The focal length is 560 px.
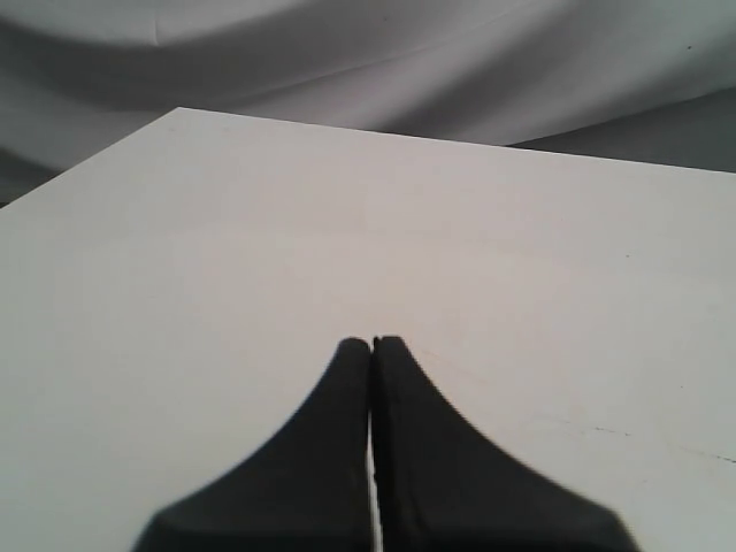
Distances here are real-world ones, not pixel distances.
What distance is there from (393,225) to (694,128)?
1.882 ft

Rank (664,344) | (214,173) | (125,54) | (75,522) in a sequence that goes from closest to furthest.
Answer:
(75,522) → (664,344) → (214,173) → (125,54)

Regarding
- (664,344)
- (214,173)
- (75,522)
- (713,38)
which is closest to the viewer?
(75,522)

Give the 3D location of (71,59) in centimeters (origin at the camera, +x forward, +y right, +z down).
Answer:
(107.9, -55.5, -36.1)

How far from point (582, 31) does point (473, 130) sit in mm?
204

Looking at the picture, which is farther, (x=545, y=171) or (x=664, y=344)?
(x=545, y=171)

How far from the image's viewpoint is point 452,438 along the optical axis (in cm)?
7.7

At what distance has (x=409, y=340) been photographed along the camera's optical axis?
15.30 inches

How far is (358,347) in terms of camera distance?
0.110m

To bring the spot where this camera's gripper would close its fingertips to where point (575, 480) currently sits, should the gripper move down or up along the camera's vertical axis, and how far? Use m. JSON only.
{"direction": "down", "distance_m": 0.089}

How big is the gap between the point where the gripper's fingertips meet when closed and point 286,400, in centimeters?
23.6

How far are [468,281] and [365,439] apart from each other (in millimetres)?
378

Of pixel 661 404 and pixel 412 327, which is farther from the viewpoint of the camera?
pixel 412 327

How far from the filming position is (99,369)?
1.187 feet

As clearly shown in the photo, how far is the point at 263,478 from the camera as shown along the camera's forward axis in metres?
0.065

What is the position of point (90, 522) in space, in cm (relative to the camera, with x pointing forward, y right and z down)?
(27.7, -13.4, 13.2)

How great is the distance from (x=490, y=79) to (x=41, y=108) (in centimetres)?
89.7

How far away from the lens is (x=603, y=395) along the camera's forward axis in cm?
35.1

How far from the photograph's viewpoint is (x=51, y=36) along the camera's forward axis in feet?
3.435

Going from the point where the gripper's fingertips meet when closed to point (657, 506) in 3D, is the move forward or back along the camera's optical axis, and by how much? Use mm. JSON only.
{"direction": "forward", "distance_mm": 170}

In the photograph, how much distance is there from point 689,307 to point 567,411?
0.156m

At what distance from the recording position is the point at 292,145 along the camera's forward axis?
0.664m

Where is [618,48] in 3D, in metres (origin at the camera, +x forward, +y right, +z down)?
(0.788, 0.347, -0.278)

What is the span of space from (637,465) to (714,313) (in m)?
0.169

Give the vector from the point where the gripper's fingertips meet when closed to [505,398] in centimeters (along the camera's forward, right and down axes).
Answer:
(22.8, 8.4, 5.9)

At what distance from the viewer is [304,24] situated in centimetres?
90.1

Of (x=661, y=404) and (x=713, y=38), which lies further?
(x=713, y=38)
